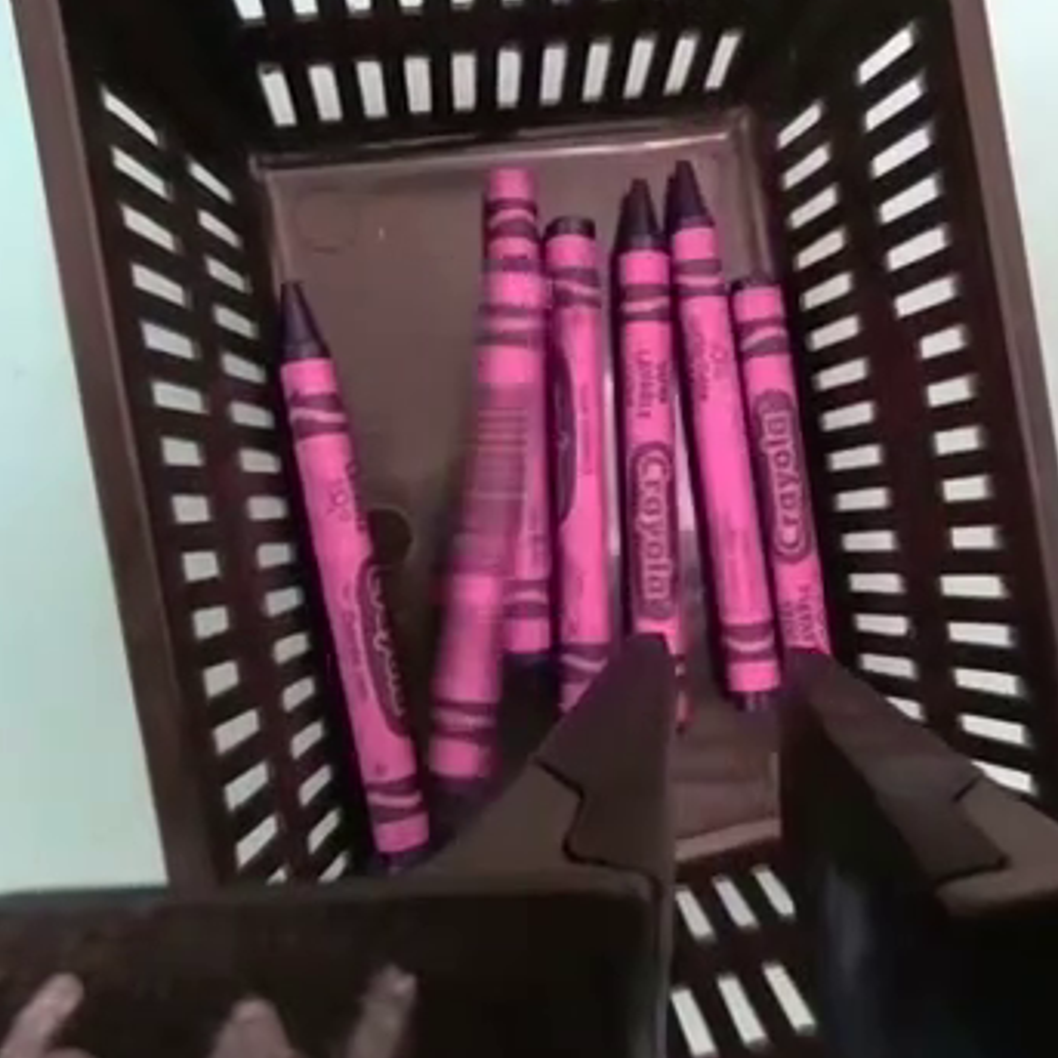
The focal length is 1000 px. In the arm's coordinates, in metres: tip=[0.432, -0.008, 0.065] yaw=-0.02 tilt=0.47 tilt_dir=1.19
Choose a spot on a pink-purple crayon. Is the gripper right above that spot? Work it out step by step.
Pink-purple crayon: at (744, 627)
Going straight down, the gripper lands at: (641, 655)
Gap right in the picture ≈ 0.013 m
Gap up in the picture ≈ 0.004 m
Picture right, in the arm's axes = (cos(yaw), sin(yaw)) = (cos(-0.02), sin(-0.02)) = (1.000, -0.020)
Picture up, in the arm's axes = (-sin(yaw), cos(yaw)) = (0.020, 1.000)
Move = gap right · picture right + gap up · picture up = 0.013 · (1.000, -0.020) + 0.004 · (0.020, 1.000) = (0.013, 0.004) m
Goal = tip + move = (0.432, -0.008) + (0.013, 0.004) = (0.445, -0.004) m
Length of the move = √(0.013² + 0.004²) = 0.014 m
Lined up (within 0.02 m)? 0.014 < 0.02, so yes
